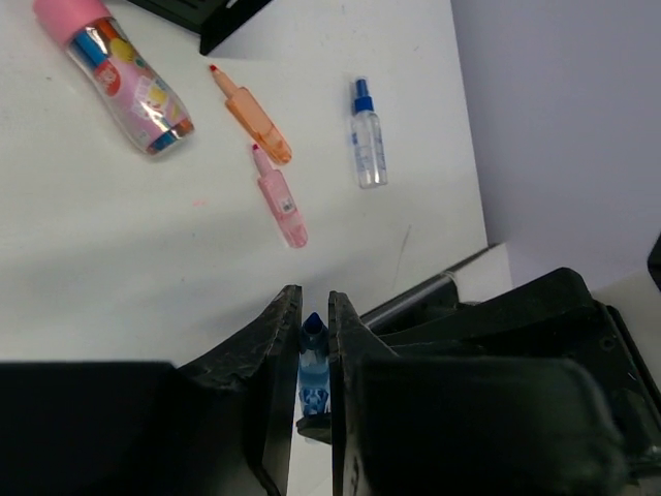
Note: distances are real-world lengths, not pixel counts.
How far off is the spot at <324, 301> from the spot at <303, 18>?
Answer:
Looks like 13 in.
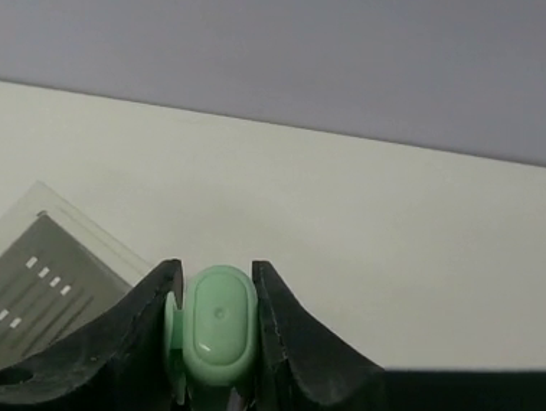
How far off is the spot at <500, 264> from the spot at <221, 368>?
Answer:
Looks like 11 in.
